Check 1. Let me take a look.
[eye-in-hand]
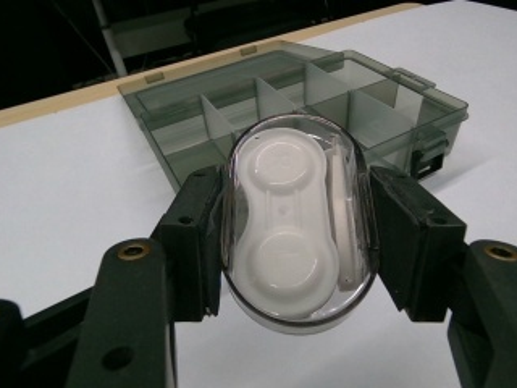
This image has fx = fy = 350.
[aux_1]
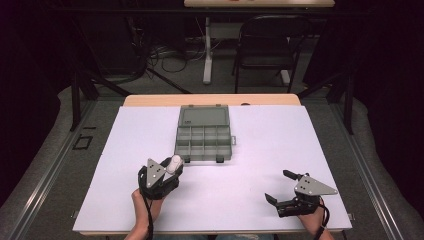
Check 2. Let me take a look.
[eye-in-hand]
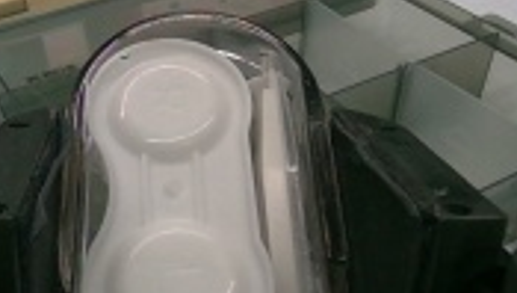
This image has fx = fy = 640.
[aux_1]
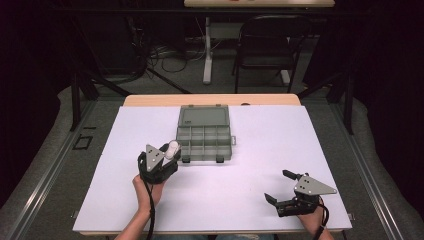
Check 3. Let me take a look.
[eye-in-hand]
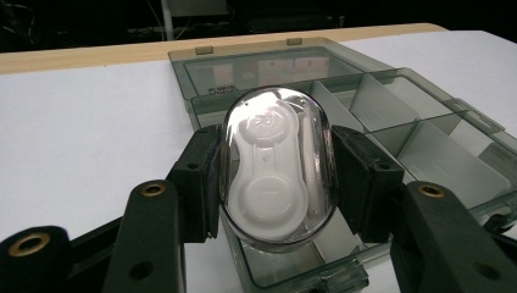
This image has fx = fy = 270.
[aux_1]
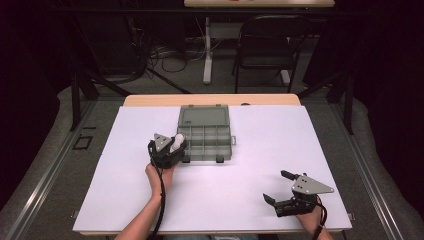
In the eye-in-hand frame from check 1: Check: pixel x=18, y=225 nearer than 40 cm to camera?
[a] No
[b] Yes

[b]

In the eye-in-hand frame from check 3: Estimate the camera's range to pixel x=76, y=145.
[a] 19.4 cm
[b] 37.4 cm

[a]

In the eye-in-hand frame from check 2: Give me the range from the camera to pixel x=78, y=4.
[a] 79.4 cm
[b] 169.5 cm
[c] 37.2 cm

[c]

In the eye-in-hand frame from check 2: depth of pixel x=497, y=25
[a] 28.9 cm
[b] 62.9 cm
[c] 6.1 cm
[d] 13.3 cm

[a]

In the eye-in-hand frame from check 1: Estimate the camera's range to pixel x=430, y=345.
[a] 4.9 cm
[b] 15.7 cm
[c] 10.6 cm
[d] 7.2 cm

[b]

